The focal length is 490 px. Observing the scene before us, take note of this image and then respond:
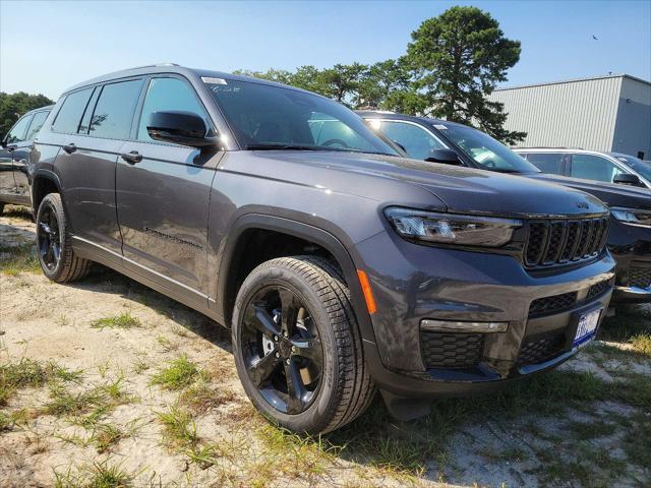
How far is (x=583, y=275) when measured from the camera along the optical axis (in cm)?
218

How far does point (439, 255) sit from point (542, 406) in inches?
57.5

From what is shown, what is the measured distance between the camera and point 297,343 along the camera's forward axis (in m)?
2.11

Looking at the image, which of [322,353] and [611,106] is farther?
[611,106]

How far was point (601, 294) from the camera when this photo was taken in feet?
7.89

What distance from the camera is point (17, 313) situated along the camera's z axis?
3508 millimetres

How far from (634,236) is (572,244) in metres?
2.15

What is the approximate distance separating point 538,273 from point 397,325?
2.14 ft

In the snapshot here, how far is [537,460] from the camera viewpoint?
2.18m

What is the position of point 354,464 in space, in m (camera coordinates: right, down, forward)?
(0.12, 0.94, 2.07)

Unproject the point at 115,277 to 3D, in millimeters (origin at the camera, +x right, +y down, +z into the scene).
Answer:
(-2000, 315, 4637)

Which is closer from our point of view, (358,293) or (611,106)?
(358,293)

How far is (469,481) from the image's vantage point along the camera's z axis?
6.60ft

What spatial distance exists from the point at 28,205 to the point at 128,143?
4.91 meters

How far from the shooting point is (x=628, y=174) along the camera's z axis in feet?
18.7

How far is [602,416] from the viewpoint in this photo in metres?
2.63

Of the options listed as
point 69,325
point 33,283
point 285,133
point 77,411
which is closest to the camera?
point 77,411

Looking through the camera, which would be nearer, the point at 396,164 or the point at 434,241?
the point at 434,241

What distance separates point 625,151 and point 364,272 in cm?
3872

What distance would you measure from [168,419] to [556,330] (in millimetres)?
1753

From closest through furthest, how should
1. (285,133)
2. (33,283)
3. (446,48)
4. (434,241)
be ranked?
(434,241), (285,133), (33,283), (446,48)

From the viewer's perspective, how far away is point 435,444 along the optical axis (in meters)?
2.24

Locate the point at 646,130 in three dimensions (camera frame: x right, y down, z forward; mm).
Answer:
(23602, -8341, 35812)
